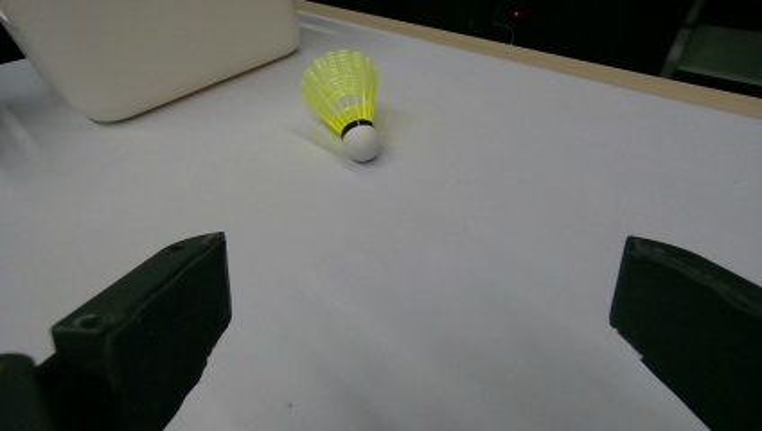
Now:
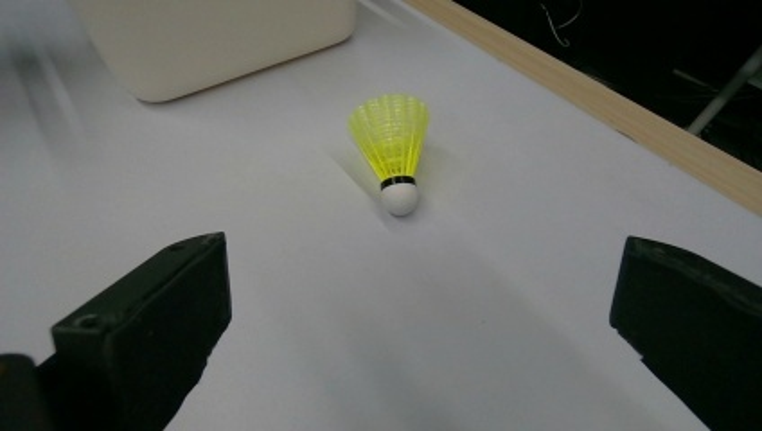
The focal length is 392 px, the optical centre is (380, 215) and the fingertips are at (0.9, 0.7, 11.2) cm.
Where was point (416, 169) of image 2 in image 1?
[373, 116]
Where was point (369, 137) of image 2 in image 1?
[321, 94]
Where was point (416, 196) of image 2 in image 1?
[376, 138]
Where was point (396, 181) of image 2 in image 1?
[354, 126]
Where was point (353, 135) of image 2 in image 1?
[307, 100]
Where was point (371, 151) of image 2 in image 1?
[325, 107]
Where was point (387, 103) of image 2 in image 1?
[332, 59]
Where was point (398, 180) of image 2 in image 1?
[355, 124]
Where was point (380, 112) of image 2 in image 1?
[327, 68]
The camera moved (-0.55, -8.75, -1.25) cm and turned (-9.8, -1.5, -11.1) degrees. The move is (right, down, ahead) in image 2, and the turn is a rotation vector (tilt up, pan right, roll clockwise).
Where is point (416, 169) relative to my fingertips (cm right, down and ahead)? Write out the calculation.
Match in image 1: (373, 116)
Lens distortion: small
Corrected for the turn = (373, 116) rotated by (9.8, 1.5, 11.1) degrees = (410, 43)
Disparity in y = 43 − 169 = -126 px
Pixels from centre = 43 − 215 = -172 px
Depth = (focal length × move down − pixels from centre × move ahead) / disparity = (392 × (-8.75) − (-172) × (-1.25)) / (-126) = (-3430 − 215) / (-126) = -3645 / (-126) = 28.9 cm
Right of the camera = (x − centre x) × depth / focal length = (416 − 380) × 28.9 / 392 = 2.7 cm
Down from the camera = (y − centre y) × depth / focal length = (169 − 215) × 28.9 / 392 = -3.4 cm
From the fingertips = (right, down, depth) − fingertips = (2.7, -3.4, 28.9) − (0.9, 0.7, 11.2) = (1.8, -4.1, 17.7) cm
Would closing now pinch that exact spot? no
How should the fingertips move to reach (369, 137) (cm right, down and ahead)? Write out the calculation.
Match in image 1: (321, 94)
Lens distortion: small
Corrected for the turn = (321, 94) rotated by (9.8, 1.5, 11.1) degrees = (360, 7)
Disparity in y = 7 − 137 = -130 px
Pixels from centre = 7 − 215 = -208 px
Depth = (focal length × move down − pixels from centre × move ahead) / disparity = (392 × (-8.75) − (-208) × (-1.25)) / (-130) = (-3430 − 260) / (-130) = -3690 / (-130) = 28.4 cm
Right of the camera = (x − centre x) × depth / focal length = (369 − 380) × 28.4 / 392 = -0.8 cm
Down from the camera = (y − centre y) × depth / focal length = (137 − 215) × 28.4 / 392 = -5.7 cm
From the fingertips = (right, down, depth) − fingertips = (-0.8, -5.7, 28.4) − (0.9, 0.7, 11.2) = (-1.7, -6.4, 17.2) cm
Would closing now pinch that exact spot? no
